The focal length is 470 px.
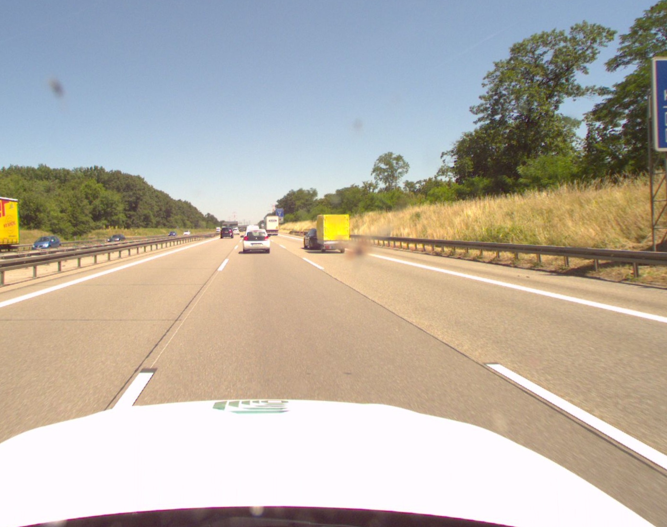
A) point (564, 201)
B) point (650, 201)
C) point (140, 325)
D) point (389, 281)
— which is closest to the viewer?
point (140, 325)

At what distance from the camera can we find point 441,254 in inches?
1004

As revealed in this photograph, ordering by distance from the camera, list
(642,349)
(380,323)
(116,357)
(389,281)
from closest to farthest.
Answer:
(116,357) < (642,349) < (380,323) < (389,281)

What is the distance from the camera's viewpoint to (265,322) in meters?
7.53

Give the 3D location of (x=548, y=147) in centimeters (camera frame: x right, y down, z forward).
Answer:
(1846, -1034, 4515)

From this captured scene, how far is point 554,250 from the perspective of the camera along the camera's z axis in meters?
17.0

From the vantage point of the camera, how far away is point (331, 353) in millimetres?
5746

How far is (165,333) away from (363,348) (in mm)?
2862

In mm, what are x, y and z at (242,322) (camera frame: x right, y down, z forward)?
(-1524, 939, 7500)

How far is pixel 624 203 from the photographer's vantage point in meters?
19.1

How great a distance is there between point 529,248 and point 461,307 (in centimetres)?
1007

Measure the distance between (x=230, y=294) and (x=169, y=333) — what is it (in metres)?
3.92

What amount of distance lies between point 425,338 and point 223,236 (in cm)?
6311

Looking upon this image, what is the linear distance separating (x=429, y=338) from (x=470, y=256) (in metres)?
16.9

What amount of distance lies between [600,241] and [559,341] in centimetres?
1254

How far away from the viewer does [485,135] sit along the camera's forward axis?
45.8 meters

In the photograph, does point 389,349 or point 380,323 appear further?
point 380,323

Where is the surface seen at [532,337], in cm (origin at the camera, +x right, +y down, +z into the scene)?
(257, 95, 702)

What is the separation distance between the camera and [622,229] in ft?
59.6

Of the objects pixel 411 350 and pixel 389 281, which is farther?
pixel 389 281

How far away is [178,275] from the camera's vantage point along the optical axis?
47.5ft

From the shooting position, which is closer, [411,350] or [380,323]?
[411,350]

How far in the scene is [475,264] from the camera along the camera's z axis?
65.1ft
